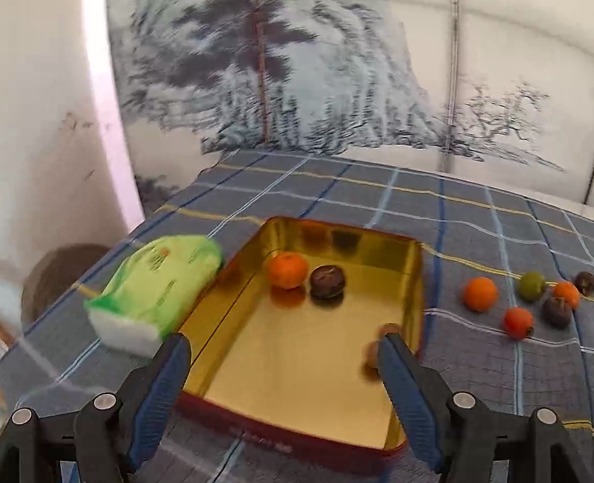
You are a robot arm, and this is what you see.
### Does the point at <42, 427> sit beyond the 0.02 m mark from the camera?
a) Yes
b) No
a

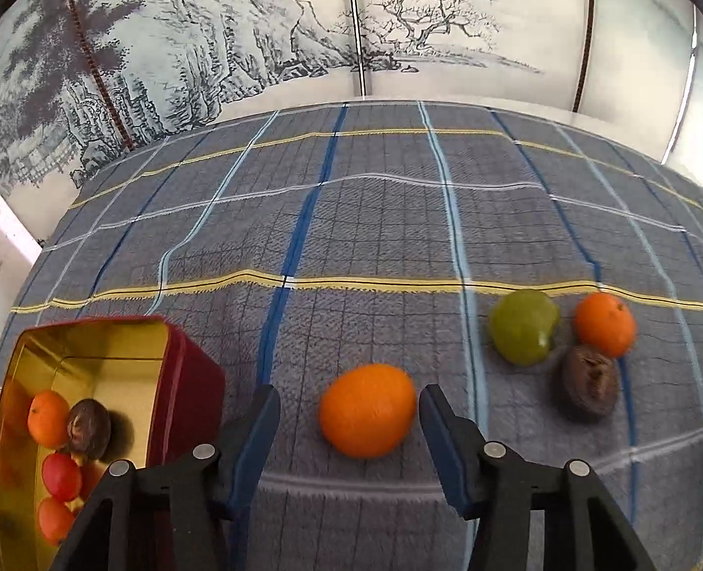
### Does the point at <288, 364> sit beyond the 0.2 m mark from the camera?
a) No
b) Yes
a

